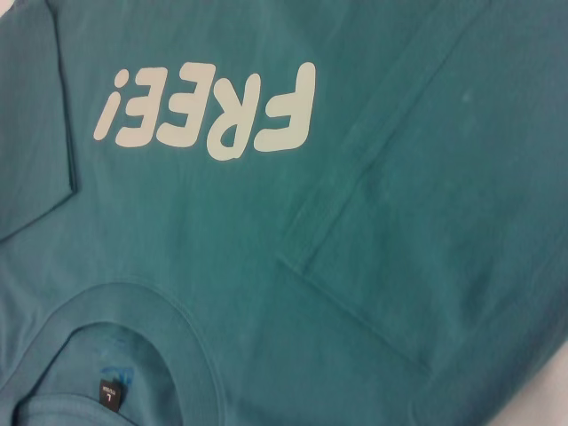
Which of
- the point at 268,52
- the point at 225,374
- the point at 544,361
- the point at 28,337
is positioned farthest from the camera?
the point at 28,337

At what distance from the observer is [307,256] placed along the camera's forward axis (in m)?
0.261

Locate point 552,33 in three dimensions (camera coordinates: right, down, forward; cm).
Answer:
(10.9, -7.6, 22.5)

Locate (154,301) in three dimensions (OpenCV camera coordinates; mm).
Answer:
(-76, 49, 307)

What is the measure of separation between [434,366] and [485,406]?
2.3 centimetres

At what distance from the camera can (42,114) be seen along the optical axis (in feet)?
1.379

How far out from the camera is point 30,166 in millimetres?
410

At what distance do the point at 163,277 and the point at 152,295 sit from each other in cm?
1.3

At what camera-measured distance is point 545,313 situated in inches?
7.89

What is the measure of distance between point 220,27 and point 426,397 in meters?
0.245

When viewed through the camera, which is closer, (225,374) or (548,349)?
(548,349)

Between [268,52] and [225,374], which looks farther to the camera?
[268,52]

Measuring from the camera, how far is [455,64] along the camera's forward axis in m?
0.245

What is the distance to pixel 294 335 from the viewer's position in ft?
0.833

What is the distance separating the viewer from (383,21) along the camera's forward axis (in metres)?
0.271

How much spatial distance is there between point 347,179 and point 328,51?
0.075m

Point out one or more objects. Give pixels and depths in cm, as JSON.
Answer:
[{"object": "small dark neck label", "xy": [109, 392], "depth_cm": 30.7}]

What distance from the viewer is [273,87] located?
300 millimetres
